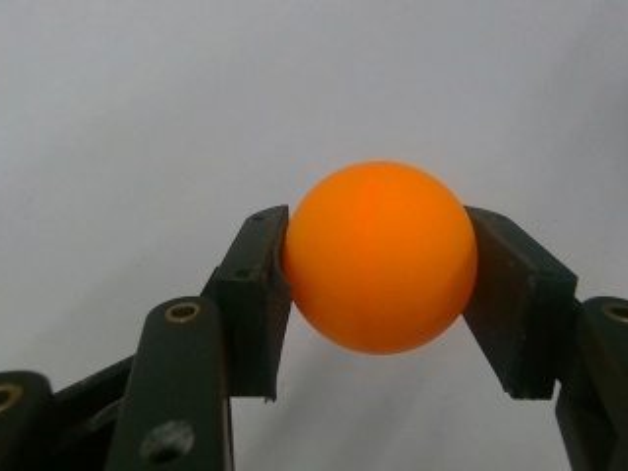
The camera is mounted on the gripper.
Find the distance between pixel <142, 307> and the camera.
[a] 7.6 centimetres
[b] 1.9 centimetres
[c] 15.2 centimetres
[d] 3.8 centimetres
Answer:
c
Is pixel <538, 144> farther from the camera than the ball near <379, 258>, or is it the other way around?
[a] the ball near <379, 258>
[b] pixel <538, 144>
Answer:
b
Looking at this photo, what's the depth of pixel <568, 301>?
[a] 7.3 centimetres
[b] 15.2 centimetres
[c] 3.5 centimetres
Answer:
a
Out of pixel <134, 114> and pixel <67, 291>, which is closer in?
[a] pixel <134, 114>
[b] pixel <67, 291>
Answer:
b
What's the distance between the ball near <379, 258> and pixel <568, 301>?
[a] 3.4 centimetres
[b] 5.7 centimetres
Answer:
a
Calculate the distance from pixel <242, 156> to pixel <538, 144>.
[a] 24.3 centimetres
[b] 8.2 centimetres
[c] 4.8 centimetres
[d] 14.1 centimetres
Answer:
d
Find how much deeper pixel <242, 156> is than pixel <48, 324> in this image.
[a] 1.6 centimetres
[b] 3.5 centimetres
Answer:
b
